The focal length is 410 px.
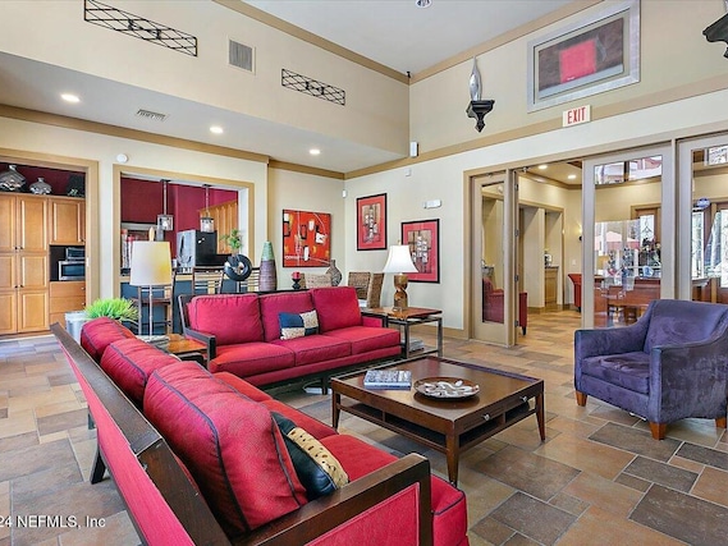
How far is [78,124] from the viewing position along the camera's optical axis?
16.9 ft

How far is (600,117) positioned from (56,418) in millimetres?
6032

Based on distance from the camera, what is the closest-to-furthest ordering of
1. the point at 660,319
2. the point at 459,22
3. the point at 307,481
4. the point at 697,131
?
the point at 307,481 < the point at 660,319 < the point at 697,131 < the point at 459,22

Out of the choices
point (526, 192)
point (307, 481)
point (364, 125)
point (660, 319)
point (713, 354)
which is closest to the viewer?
point (307, 481)

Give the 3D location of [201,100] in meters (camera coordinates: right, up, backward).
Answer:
(-1.79, 1.91, -4.59)

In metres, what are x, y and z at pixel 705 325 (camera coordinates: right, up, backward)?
(2.56, -0.39, -3.02)

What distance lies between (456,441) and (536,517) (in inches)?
19.2

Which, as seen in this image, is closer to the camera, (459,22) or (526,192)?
(459,22)

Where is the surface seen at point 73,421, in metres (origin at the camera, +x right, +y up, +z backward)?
(-2.18, -1.12, -3.15)

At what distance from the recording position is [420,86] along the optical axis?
6687mm

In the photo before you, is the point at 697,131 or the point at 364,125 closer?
the point at 697,131

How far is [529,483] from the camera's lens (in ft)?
7.19

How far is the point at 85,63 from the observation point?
3.88m

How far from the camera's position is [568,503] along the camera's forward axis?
202cm

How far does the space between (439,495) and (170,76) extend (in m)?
4.72

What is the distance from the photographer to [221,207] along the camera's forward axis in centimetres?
870

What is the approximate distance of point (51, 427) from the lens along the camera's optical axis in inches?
119

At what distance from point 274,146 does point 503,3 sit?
3.57 metres

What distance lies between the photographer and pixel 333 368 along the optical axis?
12.2ft

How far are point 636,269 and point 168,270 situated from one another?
15.8 feet

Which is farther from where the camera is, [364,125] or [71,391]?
[364,125]

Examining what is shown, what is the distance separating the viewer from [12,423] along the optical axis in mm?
3094

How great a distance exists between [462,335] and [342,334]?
8.84 ft
